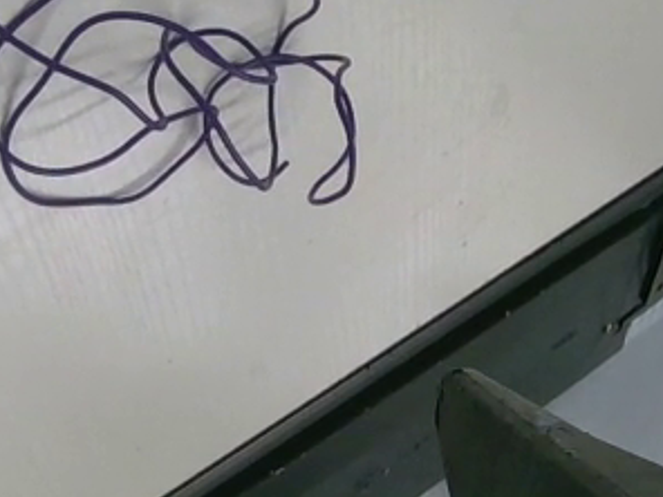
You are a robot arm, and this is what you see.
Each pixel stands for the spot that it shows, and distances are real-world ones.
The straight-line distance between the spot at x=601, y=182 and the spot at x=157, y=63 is 28.8 cm.
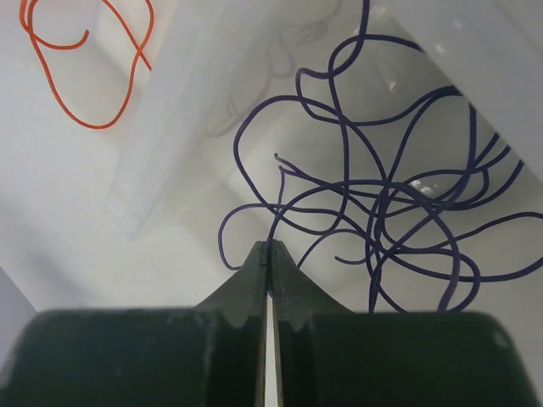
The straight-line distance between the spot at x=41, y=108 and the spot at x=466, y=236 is 33.0 cm.
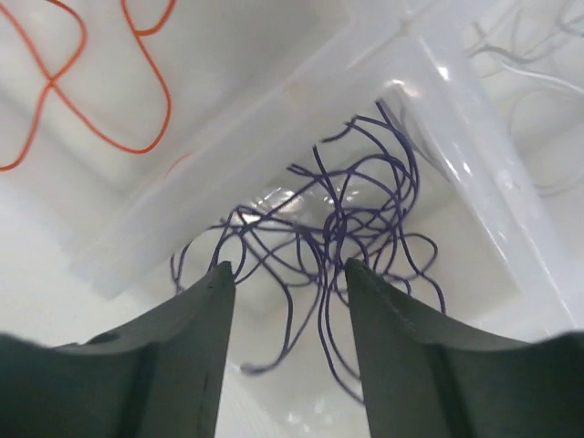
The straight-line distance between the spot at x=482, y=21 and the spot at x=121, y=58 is 16.1 cm.
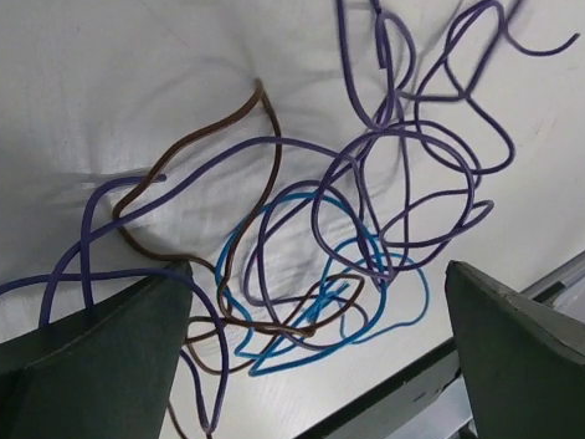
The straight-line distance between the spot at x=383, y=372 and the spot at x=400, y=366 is 2.8 cm.
